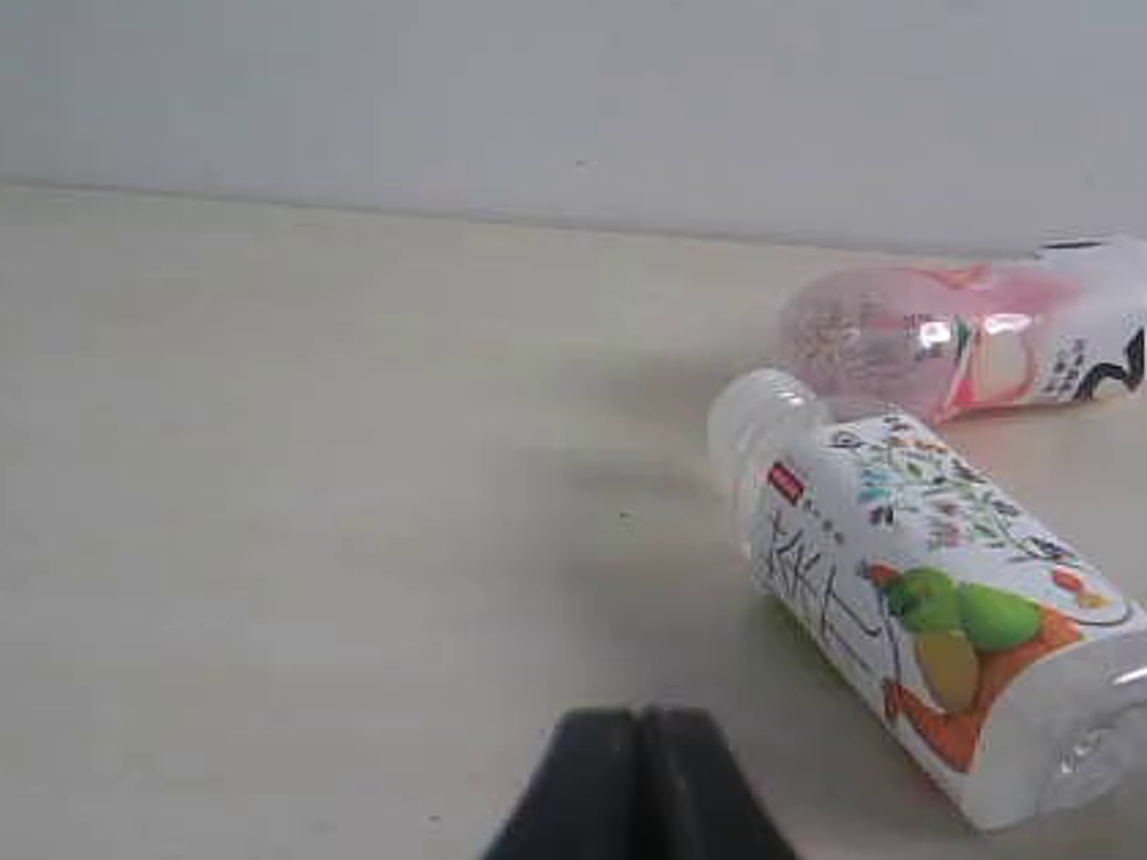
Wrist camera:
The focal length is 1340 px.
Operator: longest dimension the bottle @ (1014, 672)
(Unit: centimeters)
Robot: 17.9 cm
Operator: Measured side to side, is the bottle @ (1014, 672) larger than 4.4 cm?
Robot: yes
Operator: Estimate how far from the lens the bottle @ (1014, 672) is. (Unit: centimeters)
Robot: 33.0 cm
